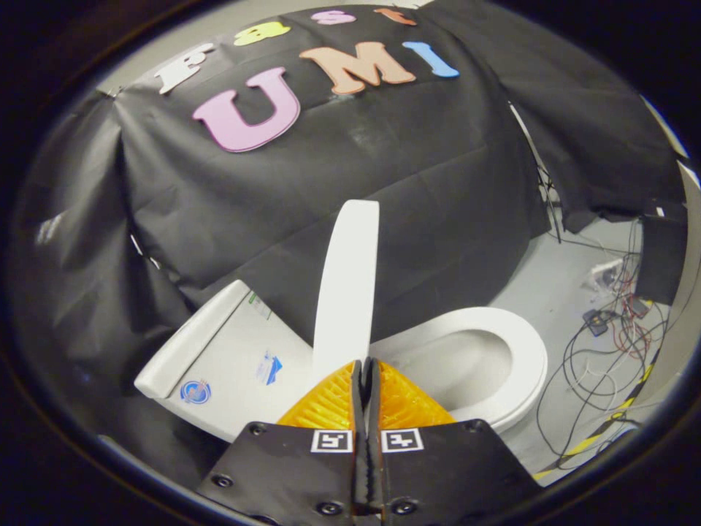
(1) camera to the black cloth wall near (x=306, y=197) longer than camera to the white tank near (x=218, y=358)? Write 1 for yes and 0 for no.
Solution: 1
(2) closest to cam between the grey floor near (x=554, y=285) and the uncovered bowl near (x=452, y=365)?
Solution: the uncovered bowl
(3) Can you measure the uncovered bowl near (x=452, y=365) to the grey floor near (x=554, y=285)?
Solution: 716 millimetres
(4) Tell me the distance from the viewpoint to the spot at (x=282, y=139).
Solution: 569 millimetres
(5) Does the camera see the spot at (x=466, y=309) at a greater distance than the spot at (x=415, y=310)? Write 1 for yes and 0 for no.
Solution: 0
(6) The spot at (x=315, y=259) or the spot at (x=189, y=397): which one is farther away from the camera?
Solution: the spot at (x=315, y=259)
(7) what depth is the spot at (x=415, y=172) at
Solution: 655 millimetres
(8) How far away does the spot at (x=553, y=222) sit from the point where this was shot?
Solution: 1024 millimetres
